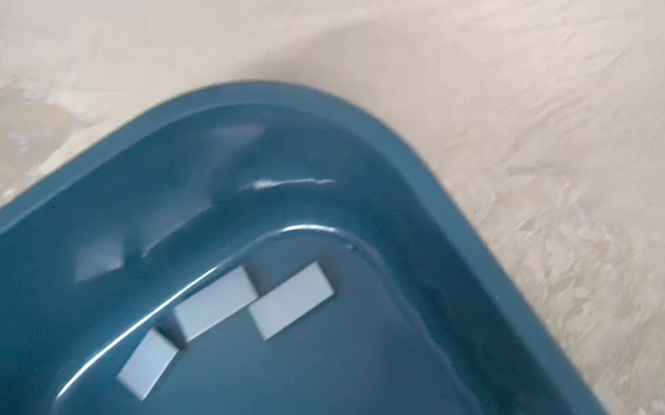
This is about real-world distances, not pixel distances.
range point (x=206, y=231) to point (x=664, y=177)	0.16 metres.
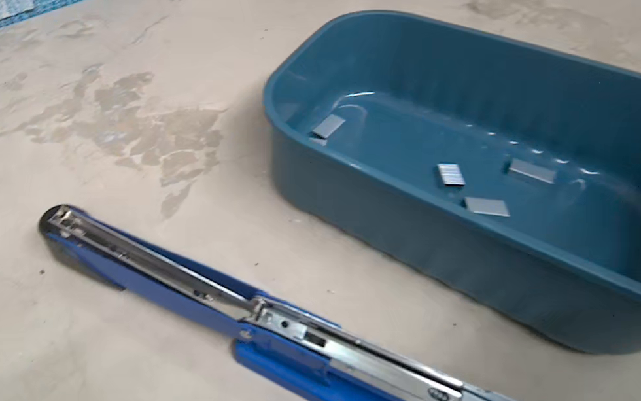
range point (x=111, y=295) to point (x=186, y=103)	0.18 metres.
